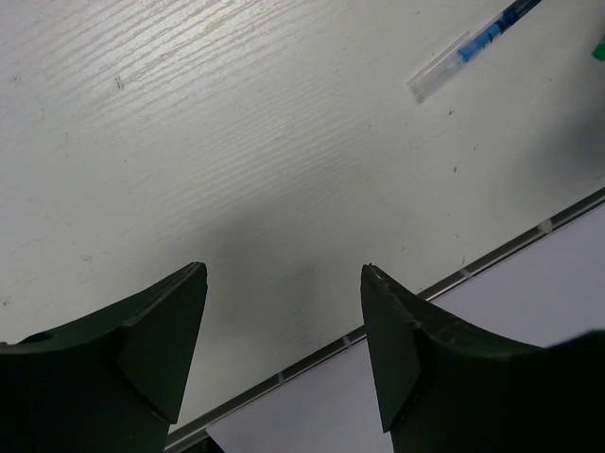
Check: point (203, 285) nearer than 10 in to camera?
yes
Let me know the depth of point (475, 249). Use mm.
around 251 mm
